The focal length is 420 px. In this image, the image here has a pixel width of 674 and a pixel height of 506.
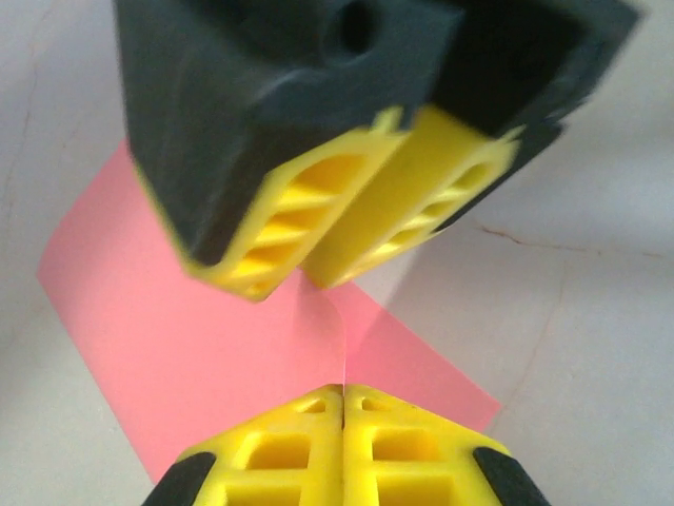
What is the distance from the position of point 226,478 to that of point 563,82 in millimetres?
76

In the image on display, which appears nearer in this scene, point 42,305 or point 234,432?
point 234,432

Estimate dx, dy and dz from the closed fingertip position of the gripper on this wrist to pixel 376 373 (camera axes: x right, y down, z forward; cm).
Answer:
(1.1, 0.5, 4.3)

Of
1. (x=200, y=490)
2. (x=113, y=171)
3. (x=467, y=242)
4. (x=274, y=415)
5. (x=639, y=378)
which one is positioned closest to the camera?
(x=200, y=490)

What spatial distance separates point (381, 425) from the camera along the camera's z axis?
0.237 feet

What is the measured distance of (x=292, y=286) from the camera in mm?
158

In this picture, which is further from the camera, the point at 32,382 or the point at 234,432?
the point at 32,382

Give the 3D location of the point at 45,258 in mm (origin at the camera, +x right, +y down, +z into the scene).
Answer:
(-149, 3, 209)

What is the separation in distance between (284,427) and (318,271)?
4.7cm

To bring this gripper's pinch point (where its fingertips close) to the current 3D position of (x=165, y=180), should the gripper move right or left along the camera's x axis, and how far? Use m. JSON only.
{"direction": "left", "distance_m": 0.027}

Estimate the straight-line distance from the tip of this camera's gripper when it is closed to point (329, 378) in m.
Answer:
0.049

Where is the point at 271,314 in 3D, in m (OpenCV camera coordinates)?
(-0.025, 0.023, 0.157)

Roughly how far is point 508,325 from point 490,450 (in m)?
0.073

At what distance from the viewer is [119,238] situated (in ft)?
0.646

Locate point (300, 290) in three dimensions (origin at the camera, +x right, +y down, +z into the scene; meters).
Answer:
(-0.014, 0.014, 0.156)

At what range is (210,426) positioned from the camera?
0.489ft

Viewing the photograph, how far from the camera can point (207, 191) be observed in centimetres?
5.2

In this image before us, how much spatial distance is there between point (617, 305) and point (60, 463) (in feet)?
0.689

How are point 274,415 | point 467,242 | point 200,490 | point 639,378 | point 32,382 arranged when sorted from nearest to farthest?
point 200,490 → point 274,415 → point 639,378 → point 467,242 → point 32,382

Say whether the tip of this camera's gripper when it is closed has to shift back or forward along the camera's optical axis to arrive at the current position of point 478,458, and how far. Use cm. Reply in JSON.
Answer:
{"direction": "back", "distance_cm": 3.2}

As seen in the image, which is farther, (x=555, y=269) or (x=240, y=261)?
(x=555, y=269)

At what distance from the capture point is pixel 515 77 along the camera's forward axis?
0.064 metres

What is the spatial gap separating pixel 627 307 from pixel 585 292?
0.038 ft

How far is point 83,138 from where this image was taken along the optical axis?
0.768 ft

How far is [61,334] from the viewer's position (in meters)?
0.188

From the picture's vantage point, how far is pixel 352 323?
5.73 inches
